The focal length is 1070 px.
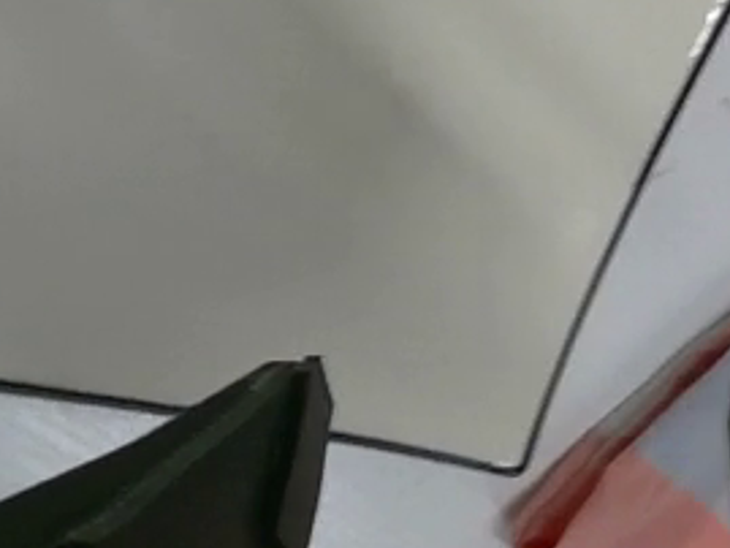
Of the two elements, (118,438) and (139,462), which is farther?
(118,438)

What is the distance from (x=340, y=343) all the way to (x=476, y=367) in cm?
4.1

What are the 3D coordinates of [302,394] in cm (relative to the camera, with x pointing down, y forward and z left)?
(1.7, 15.2, 0.8)

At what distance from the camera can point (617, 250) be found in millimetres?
288

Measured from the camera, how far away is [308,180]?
249mm

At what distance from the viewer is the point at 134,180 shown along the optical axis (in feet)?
0.776

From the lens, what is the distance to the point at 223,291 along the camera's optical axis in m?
0.255

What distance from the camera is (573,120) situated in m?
0.264

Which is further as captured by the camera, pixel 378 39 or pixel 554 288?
pixel 554 288

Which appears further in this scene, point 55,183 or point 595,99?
point 595,99

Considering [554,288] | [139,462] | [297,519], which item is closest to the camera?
[139,462]

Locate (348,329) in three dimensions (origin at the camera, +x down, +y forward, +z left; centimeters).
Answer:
(1.4, 27.0, 0.3)

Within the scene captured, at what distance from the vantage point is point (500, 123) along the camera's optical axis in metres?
0.258

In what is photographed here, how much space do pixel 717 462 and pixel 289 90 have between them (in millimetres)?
181

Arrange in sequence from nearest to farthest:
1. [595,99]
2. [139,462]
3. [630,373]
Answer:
[139,462], [595,99], [630,373]

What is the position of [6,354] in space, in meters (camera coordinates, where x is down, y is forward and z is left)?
(0.017, 0.245, 0.075)

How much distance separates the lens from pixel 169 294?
0.823ft

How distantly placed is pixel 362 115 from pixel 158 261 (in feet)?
0.181

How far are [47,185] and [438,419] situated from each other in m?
0.118

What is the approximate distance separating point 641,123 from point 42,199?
14.4 centimetres

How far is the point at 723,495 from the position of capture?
33.3 cm

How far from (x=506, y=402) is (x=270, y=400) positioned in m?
0.170

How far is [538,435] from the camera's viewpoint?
30.6 centimetres
